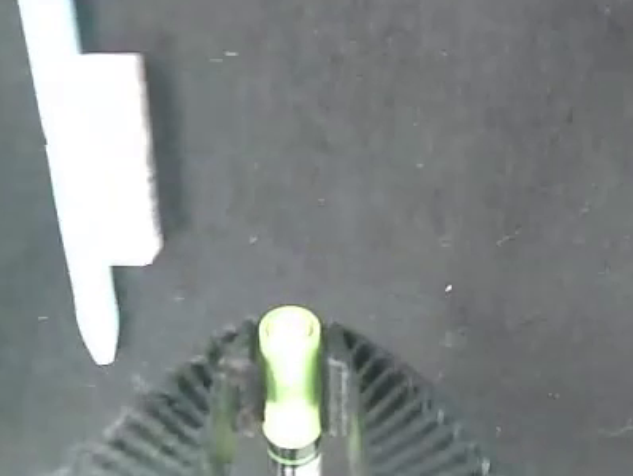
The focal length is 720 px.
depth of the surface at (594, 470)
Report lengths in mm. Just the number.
256
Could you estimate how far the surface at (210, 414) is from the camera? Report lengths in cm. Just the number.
10.4
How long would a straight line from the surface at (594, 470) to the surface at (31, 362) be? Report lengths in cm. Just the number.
20.1
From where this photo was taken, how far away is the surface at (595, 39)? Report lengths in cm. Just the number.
20.2
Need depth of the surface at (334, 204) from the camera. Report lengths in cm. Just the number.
22.4
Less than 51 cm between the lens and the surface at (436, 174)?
Yes
